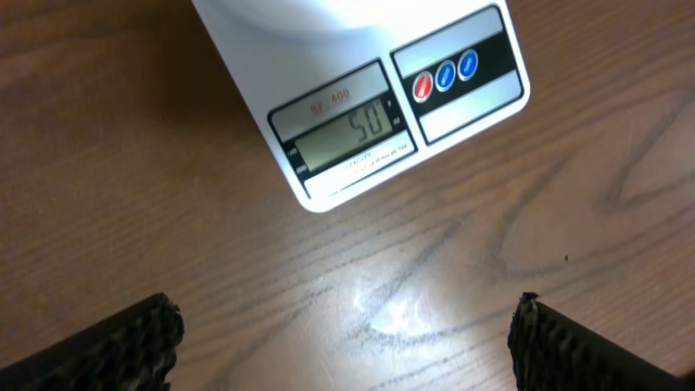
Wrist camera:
Question: Fingertips: closer than 7 inches to the white digital scale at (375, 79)? Return a boolean.
Answer: True

Question: Fingertips: closer than 4 inches to the display? Return a boolean.
Answer: False

